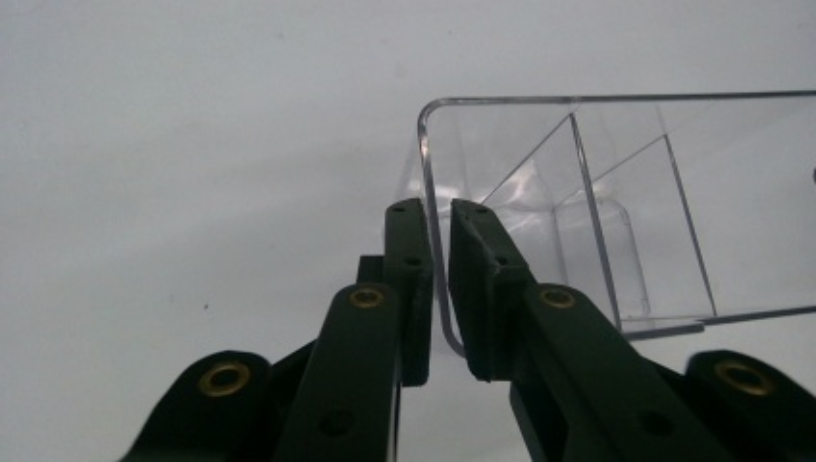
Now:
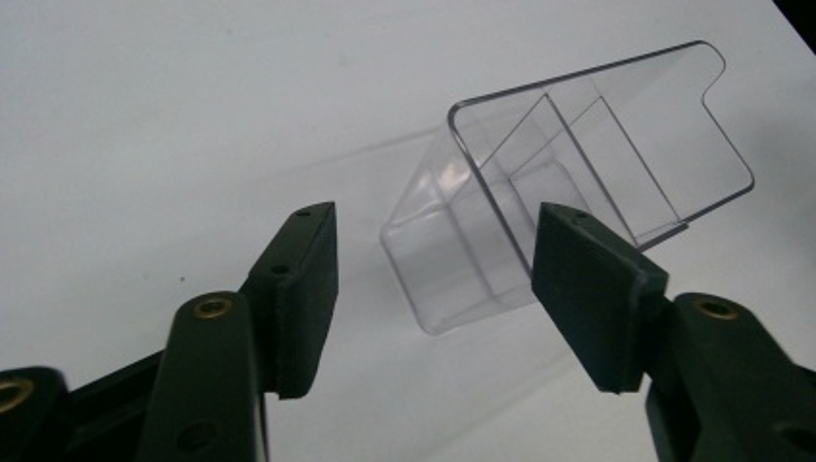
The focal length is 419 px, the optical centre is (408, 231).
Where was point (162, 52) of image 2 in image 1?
[210, 59]
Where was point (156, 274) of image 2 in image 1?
[182, 299]
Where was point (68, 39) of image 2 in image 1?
[122, 43]
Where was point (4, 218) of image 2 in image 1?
[51, 229]
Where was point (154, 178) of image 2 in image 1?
[190, 196]
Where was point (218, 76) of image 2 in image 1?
[263, 86]
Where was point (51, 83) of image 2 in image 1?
[102, 91]
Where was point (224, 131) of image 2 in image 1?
[263, 149]
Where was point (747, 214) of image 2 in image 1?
out of view
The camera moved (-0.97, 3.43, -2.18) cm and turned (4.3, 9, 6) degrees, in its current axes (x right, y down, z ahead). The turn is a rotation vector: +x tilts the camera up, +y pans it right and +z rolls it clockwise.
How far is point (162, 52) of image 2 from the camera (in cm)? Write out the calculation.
Match in image 1: (210, 59)
Lens distortion: small
Without the rotation = (210, 59) rotated by (-4.3, -9, -6) degrees = (112, 107)
Disparity in y = 107 − 52 = 55 px
Pixels from centre = 107 − 231 = -124 px
Depth = (focal length × move down − pixels from centre × move ahead) ÷ disparity = (419 × 3.43 − (-124) × (-2.18)) ÷ 55 = (1437.17 − 270.32) ÷ 55 = 1166.85 ÷ 55 = 21.2 cm
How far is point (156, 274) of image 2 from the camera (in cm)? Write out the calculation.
Match in image 1: (182, 299)
Lens distortion: small
Without the rotation = (182, 299) rotated by (-4.3, -9, -6) degrees = (95, 371)
Disparity in y = 371 − 274 = 97 px
Pixels from centre = 371 − 231 = 140 px
Depth = (focal length × move down − pixels from centre × move ahead) ÷ disparity = (419 × 3.43 − 140 × (-2.18)) ÷ 97 = (1437.17 − (-305.2)) ÷ 97 = 1742.37 ÷ 97 = 18.0 cm
